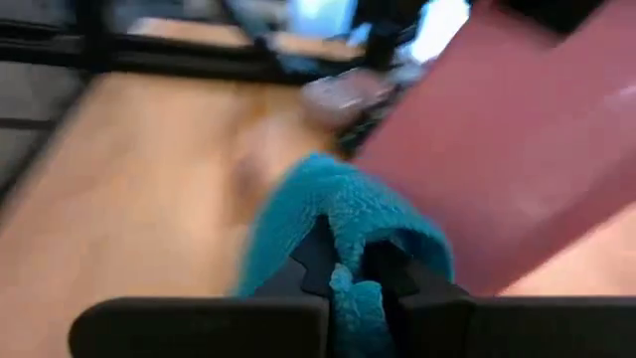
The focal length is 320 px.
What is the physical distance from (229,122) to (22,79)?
233 millimetres

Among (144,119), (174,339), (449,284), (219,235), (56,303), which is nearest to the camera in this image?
(174,339)

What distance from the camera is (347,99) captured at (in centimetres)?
37.2

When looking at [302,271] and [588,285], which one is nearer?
[302,271]

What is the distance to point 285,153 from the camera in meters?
0.339

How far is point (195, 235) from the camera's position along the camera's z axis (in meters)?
0.254

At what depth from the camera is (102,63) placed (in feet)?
1.271

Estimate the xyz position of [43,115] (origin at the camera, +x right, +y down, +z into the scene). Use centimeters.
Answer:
(-27.0, -6.3, 31.8)

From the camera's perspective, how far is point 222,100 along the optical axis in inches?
15.25

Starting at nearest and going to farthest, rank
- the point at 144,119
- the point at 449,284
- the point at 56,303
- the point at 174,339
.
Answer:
the point at 174,339 → the point at 449,284 → the point at 56,303 → the point at 144,119

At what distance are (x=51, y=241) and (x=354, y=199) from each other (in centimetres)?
24.7

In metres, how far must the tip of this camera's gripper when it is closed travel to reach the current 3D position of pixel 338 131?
0.273

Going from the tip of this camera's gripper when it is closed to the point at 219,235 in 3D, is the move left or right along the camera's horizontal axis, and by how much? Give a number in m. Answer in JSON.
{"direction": "left", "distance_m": 0.087}

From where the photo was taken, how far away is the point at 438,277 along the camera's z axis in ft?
0.219

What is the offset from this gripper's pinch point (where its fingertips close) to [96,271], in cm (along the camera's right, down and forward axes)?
(-16.0, 4.4, 11.1)

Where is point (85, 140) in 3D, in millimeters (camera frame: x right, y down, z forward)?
(-217, -37, 305)

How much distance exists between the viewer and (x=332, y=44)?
532mm

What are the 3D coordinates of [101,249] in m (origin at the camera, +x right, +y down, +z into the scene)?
(-0.154, 0.050, 0.232)

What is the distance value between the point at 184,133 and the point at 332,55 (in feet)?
0.870

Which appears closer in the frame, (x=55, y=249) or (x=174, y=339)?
(x=174, y=339)

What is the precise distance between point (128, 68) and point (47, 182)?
0.636ft

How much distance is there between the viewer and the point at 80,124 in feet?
1.046

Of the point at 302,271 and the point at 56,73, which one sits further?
the point at 56,73

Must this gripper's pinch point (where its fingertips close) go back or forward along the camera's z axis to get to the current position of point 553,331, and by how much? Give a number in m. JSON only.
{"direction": "back", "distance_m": 0.073}

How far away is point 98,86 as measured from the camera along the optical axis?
367mm

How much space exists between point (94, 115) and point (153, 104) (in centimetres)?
5.7

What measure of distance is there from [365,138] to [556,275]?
0.216 m
